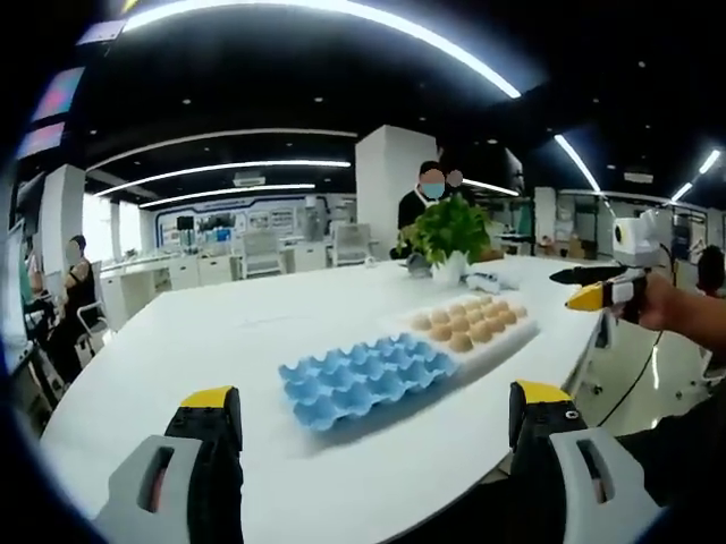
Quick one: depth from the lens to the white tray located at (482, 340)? Somewhere near 0.38 metres.
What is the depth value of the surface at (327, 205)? Maybe 6.87 metres.
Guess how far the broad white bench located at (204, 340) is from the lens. Roughly 0.46 metres.
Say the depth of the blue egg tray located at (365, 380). 0.29 metres.
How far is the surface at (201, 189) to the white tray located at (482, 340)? That's roughly 7.78 metres.
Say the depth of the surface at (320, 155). It's roughly 4.64 metres from the lens.
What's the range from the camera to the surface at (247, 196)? That's 6.41 metres.
